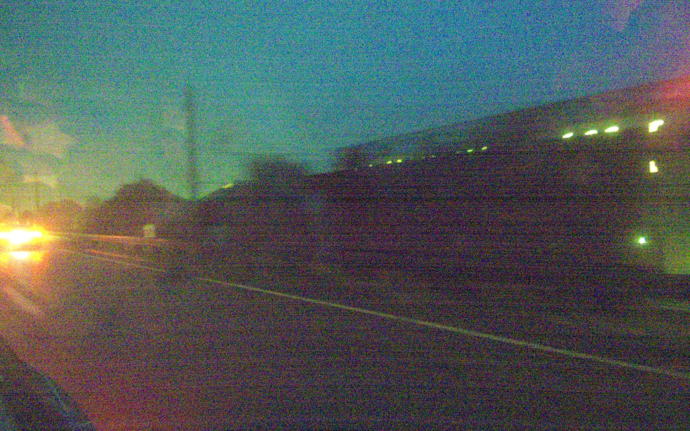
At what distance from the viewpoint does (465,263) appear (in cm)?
572

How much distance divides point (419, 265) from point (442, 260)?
0.48m

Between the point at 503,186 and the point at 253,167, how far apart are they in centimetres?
671

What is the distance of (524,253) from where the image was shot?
556 centimetres

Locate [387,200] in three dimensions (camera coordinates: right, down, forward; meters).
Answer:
(0.98, -0.27, 7.25)

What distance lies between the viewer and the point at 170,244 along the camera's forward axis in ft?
42.1

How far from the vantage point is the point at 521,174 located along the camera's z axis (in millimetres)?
5600

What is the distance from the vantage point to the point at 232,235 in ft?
35.8

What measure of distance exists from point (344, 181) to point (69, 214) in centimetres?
2737

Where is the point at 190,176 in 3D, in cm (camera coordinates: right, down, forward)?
(-863, -213, 2074)

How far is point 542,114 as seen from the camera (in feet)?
17.9

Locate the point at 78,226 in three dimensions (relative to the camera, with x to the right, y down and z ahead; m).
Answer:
(-18.25, 0.82, 25.06)

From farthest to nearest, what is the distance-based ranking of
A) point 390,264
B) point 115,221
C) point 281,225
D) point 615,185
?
point 115,221, point 281,225, point 390,264, point 615,185

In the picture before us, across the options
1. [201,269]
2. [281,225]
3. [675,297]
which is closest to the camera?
[675,297]

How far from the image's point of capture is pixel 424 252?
22.2 feet

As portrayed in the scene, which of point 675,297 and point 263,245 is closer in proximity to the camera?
point 675,297

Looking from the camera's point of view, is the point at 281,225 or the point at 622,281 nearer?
the point at 622,281

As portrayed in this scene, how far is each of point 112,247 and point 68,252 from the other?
6.23 feet

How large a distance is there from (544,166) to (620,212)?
1.15m

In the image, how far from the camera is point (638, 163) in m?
4.66

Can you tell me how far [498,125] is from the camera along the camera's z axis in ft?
19.8

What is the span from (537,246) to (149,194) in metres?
16.7

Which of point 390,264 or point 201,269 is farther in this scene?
point 201,269
